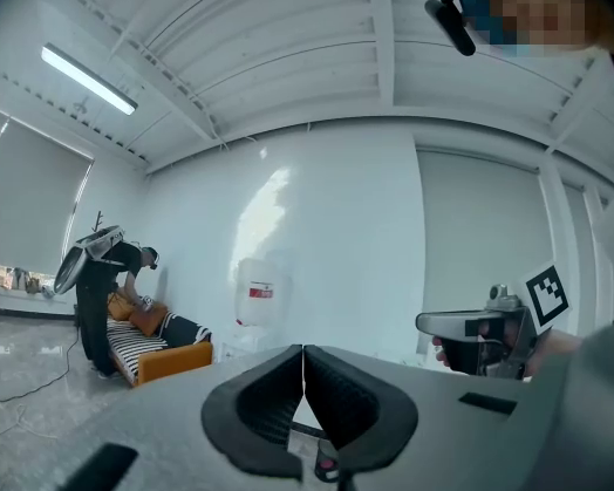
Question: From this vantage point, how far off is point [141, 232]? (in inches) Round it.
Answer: Somewhere near 87 in.

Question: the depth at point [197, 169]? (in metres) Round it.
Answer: I'd say 2.08 m.

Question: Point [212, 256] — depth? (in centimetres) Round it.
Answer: Roughly 162 cm from the viewpoint.

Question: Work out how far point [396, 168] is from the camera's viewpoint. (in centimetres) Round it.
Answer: 130 cm, roughly.

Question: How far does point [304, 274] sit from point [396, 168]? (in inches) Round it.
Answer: ~45 in

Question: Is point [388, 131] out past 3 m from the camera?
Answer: No

